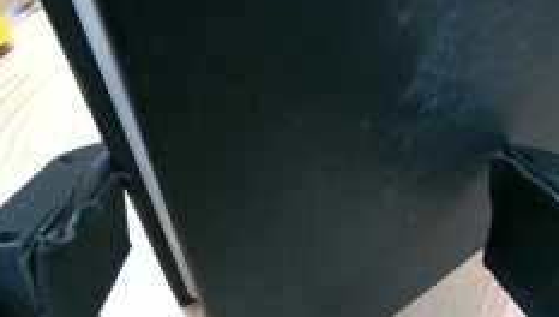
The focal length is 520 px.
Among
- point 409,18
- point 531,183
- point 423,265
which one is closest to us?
point 409,18

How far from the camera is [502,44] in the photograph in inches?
3.01

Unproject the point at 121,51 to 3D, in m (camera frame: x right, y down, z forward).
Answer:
(-0.013, -0.009, 0.045)

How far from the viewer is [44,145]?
178 mm

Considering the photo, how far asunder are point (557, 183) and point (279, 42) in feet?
0.17

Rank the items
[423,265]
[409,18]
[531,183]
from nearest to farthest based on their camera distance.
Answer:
[409,18], [531,183], [423,265]

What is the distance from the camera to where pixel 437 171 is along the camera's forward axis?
0.09 m

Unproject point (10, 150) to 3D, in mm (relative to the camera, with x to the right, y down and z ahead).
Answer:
(-92, -3, 178)

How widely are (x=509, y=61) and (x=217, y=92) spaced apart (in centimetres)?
5.1

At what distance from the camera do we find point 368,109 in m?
0.07

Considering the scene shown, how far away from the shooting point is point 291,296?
85mm

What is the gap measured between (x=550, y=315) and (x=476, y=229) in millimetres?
44

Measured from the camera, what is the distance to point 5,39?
207 millimetres

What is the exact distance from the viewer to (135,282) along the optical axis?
143 mm

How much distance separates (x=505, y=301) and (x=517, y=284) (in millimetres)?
52

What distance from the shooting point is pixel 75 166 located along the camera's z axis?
0.08 meters

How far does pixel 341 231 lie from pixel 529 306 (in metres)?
0.03

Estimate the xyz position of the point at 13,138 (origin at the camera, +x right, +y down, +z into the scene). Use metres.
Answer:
(-0.093, -0.007, 0.181)

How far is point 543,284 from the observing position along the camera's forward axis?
8.1 cm

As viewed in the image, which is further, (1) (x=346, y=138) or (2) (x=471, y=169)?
(2) (x=471, y=169)

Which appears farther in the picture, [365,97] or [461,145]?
[461,145]

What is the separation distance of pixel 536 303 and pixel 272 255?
0.04 m

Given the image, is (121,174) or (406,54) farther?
(121,174)
